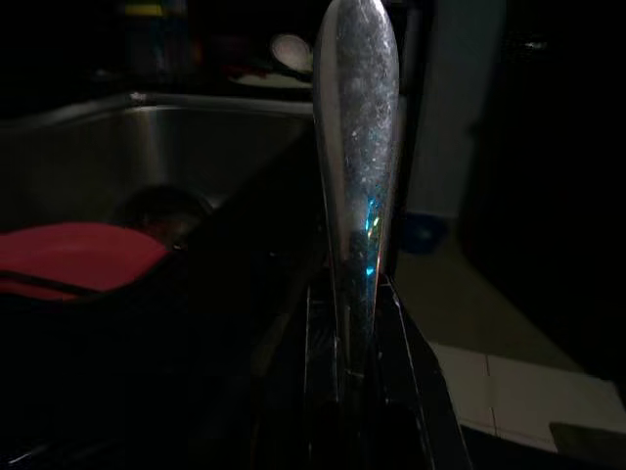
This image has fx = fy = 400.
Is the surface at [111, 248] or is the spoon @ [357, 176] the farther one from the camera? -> the surface at [111, 248]
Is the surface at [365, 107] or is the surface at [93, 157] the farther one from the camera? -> the surface at [93, 157]
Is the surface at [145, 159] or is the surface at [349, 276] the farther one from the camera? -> the surface at [145, 159]
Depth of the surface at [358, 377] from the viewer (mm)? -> about 77 millimeters
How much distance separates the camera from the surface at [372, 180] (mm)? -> about 78 millimeters
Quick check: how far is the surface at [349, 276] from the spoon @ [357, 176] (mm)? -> about 19 millimeters
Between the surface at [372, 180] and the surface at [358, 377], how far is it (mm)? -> about 38 millimeters
